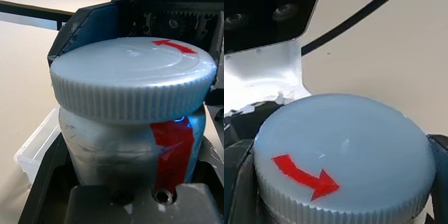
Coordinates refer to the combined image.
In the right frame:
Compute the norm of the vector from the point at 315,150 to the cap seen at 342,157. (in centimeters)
0.8 centimeters
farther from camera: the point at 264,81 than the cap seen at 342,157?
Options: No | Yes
Yes
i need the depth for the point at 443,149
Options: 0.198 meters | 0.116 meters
0.116 meters
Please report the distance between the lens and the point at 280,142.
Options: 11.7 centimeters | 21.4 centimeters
11.7 centimeters
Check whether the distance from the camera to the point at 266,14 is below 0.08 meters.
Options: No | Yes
No
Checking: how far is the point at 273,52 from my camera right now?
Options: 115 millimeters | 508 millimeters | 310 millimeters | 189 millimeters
189 millimeters
